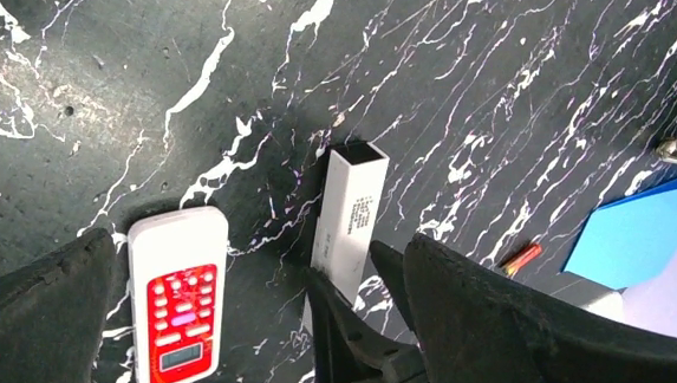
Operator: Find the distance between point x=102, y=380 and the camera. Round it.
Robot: 31 cm.
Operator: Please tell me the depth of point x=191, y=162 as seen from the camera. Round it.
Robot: 26 cm.
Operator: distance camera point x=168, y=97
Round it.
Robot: 23 cm.
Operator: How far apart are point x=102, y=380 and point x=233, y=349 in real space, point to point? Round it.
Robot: 9 cm.
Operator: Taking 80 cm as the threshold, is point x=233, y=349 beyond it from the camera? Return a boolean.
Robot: False
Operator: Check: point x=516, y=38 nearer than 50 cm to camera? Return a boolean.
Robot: True
